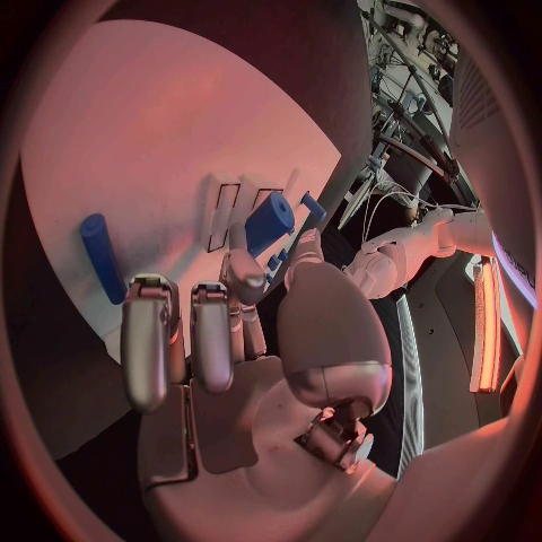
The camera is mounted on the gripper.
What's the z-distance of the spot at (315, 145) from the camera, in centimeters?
Roughly 16.7 centimeters from the viewpoint.
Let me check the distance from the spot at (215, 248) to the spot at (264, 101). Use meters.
Best guess: 0.107 meters.
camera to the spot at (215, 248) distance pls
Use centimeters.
Looks like 13.4 centimeters.
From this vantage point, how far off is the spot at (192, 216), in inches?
4.2 inches.
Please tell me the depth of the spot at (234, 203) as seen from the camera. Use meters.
Looks like 0.114 meters.
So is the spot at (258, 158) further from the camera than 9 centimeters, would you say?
Yes.
